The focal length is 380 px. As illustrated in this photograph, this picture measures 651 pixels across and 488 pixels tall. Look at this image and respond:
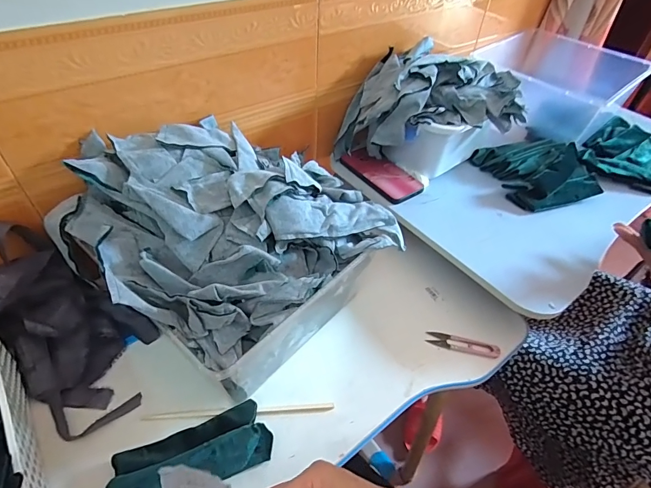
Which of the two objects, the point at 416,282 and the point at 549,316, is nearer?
the point at 549,316

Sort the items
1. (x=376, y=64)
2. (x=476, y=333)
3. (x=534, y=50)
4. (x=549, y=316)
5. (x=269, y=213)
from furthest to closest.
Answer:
(x=534, y=50) > (x=376, y=64) > (x=476, y=333) > (x=549, y=316) > (x=269, y=213)

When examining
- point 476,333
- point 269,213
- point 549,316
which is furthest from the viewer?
point 476,333

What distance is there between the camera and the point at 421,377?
529 mm

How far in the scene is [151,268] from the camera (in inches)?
16.43

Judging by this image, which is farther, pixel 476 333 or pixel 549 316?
pixel 476 333

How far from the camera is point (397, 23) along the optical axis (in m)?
0.720

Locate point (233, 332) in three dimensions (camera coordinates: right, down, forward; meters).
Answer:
(-0.102, 0.099, 0.426)

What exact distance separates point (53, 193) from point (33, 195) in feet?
0.073

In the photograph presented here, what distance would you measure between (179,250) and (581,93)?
126.1 centimetres

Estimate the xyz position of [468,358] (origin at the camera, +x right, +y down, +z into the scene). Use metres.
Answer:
(0.206, 0.164, 0.551)

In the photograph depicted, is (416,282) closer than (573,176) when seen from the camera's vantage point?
Yes

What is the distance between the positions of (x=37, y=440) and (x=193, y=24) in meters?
0.538

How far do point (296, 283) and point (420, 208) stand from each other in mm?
332

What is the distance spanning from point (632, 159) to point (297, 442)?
911 mm

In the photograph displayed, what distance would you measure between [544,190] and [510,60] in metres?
0.554

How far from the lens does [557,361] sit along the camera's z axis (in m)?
0.723

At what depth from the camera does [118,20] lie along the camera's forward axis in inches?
17.65

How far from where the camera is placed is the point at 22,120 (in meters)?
0.448

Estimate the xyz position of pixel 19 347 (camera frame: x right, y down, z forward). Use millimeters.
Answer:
(-380, 129, 480)

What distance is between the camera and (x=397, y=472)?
1006mm

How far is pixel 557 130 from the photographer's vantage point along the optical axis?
887mm

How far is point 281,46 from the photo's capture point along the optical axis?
595 mm
